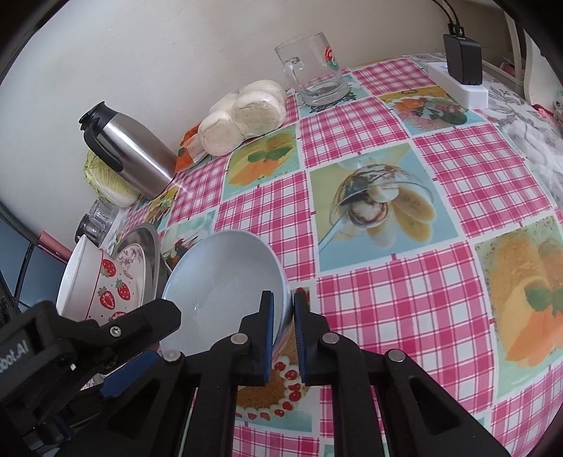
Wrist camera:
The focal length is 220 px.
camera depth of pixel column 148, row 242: 21 cm
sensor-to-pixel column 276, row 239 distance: 20 cm
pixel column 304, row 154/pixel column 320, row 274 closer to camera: pixel column 320, row 274
